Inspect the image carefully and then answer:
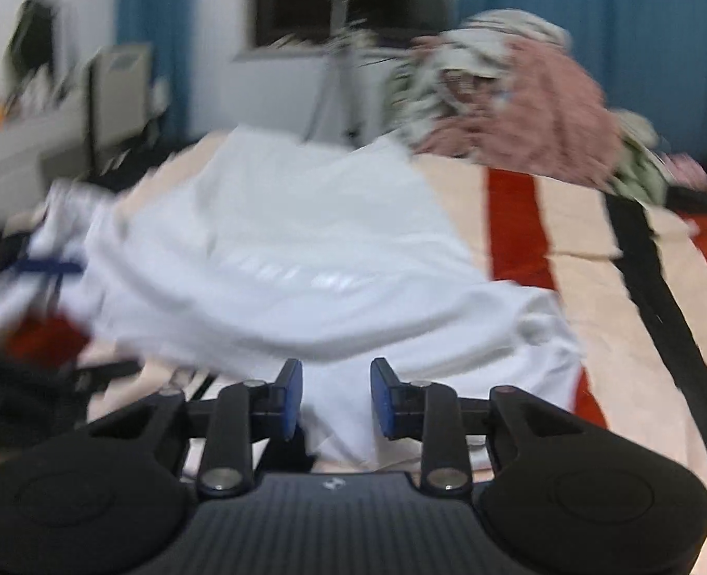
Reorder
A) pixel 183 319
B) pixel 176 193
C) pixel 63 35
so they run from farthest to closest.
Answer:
pixel 63 35, pixel 176 193, pixel 183 319

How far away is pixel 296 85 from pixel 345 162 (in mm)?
1274

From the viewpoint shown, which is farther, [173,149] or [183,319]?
[173,149]

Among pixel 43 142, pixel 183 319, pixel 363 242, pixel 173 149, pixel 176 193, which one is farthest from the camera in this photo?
pixel 43 142

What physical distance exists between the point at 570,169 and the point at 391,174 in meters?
0.778

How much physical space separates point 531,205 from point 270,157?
0.398 metres

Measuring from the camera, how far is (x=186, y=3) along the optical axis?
1341 millimetres

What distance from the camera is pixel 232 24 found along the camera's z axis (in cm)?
144.5

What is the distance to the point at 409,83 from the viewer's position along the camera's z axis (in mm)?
1222

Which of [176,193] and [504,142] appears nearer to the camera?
[176,193]

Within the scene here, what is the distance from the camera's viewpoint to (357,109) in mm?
1365

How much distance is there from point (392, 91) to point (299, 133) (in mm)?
532

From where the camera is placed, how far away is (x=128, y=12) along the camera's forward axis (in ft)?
4.235

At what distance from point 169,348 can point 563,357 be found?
0.243 metres

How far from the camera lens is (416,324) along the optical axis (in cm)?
19.1

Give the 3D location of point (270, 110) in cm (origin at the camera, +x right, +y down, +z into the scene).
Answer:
(-38.2, -82.7, 164.3)

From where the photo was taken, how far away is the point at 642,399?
0.242m

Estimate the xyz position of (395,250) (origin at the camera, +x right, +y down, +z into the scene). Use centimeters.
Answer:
(3.9, -3.5, 36.0)

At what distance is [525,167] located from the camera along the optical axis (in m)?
0.943

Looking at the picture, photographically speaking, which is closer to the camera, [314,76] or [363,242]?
[363,242]

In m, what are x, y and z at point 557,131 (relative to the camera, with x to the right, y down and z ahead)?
(0.591, -0.440, 0.931)

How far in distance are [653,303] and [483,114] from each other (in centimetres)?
88.4

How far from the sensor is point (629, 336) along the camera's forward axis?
0.311 meters
